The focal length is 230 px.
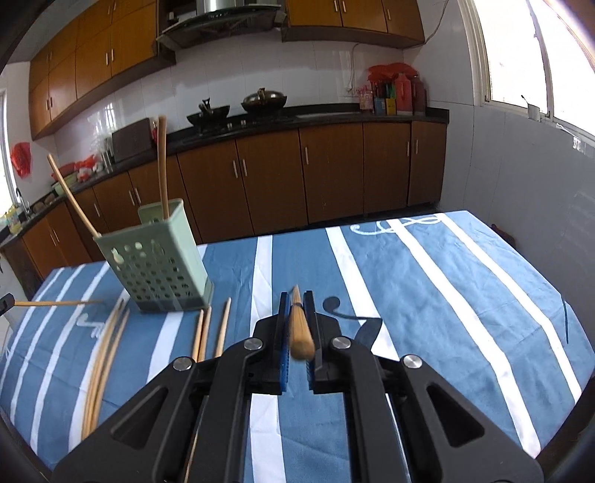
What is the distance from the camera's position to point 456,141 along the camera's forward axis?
1301mm

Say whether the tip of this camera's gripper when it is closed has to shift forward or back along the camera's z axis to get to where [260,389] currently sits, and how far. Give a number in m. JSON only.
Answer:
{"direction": "back", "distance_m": 0.068}

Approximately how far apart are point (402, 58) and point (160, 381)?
2497 millimetres

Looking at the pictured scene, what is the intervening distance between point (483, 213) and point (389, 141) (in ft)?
2.773

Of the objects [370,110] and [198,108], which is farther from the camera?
[370,110]

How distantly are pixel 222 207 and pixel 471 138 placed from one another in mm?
1803

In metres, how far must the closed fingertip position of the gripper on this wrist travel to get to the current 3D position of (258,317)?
0.169

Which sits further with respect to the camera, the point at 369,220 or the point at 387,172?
the point at 369,220

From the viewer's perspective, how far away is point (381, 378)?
0.061 metres

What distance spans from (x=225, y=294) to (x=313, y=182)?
1.241 m

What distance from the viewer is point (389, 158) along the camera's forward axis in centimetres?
142.8

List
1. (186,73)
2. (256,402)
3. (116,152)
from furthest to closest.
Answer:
(116,152) > (186,73) > (256,402)

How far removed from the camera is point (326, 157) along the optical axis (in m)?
1.372

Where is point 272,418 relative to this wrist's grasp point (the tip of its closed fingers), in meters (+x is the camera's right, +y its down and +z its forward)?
(-0.024, 0.129, 0.038)

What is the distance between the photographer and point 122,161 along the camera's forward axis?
1.378 meters

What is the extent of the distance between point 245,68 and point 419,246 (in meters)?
1.851

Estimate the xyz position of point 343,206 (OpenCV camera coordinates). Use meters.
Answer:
(0.320, -0.248, 1.579)

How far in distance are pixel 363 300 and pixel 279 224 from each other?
1.319 meters

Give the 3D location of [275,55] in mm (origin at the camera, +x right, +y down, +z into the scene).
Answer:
(-180, -1494, 1395)

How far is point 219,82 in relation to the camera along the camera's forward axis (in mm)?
1437

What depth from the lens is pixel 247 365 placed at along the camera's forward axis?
0.212ft

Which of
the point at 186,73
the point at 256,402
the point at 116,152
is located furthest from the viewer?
the point at 116,152

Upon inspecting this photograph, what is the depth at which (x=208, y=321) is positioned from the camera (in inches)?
10.66

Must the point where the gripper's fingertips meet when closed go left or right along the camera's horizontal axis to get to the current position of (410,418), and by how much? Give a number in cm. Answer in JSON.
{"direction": "right", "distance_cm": 3.0}

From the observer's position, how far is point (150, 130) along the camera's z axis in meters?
1.476

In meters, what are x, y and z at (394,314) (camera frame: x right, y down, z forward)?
(0.120, 0.090, 0.257)
